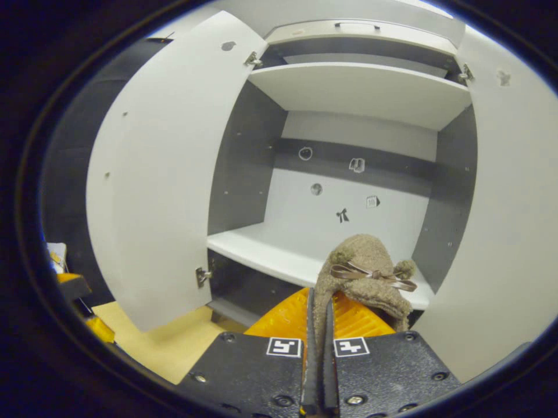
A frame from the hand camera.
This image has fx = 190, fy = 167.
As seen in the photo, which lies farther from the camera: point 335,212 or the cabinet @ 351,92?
Point 335,212.
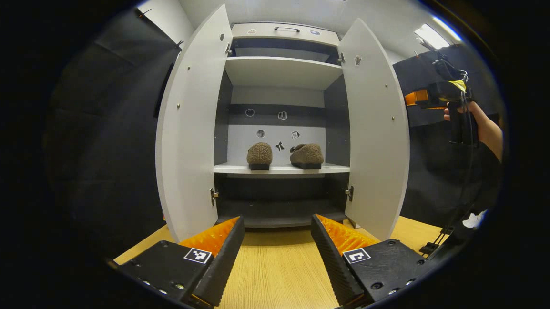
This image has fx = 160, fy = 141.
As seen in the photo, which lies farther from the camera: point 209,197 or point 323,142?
Point 323,142.
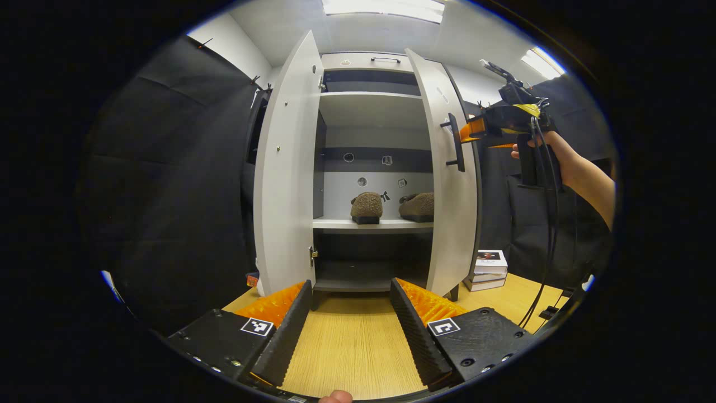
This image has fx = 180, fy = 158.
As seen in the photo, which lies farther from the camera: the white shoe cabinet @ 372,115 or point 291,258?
The white shoe cabinet @ 372,115.
